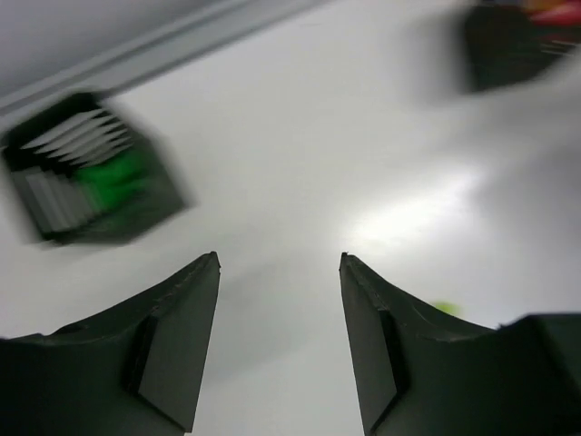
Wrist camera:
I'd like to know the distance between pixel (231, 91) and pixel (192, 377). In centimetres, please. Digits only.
28.1

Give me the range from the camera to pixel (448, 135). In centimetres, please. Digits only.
32.3

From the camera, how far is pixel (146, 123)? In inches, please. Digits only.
13.3

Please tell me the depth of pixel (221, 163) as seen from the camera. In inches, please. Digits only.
13.0

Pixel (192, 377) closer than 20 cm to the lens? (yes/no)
Yes

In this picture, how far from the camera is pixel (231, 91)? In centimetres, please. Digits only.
33.6

